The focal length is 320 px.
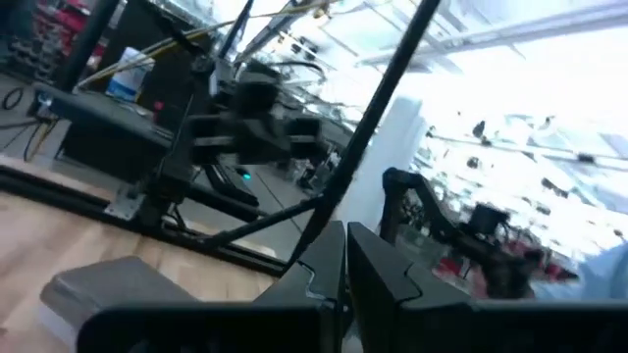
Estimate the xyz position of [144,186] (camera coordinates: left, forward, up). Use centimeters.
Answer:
(35.4, 65.0, -1.4)

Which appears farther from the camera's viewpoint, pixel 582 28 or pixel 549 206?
pixel 549 206

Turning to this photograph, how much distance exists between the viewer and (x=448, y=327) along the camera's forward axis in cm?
4.1

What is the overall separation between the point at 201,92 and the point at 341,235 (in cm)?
64.8

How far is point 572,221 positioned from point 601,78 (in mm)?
1690

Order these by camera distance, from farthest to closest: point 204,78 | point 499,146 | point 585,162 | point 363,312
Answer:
1. point 499,146
2. point 585,162
3. point 204,78
4. point 363,312

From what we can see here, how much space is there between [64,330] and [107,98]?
48.08 inches

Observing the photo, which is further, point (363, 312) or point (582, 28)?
point (582, 28)

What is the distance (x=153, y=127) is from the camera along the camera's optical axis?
1.206m

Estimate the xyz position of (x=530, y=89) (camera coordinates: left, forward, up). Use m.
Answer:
(-2.560, 3.769, 1.082)

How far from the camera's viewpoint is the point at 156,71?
4.683 feet

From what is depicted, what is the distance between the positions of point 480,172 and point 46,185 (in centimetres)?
477.2

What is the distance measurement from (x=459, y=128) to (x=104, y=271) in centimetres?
490.1

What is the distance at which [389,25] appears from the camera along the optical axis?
14.228 feet

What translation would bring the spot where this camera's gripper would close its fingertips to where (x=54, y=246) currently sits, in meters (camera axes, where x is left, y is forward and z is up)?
(0.370, 0.322, -0.073)

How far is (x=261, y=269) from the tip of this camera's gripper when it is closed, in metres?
0.623

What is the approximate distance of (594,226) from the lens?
366.1cm

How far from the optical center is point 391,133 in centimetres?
421.9

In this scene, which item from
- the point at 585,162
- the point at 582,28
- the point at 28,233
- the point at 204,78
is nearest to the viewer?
the point at 28,233

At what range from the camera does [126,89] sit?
1.392 meters

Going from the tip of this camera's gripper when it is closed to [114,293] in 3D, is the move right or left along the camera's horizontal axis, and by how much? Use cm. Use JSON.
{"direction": "left", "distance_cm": 26.4}

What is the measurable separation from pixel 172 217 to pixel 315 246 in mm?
674

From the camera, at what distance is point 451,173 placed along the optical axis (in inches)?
181.89

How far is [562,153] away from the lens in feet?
12.855

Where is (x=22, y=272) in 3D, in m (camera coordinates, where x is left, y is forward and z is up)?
(0.342, 0.365, -0.107)

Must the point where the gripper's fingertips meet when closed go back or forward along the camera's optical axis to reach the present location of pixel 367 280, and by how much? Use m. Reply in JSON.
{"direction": "back", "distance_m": 0.032}

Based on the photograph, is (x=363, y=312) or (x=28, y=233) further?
(x=28, y=233)
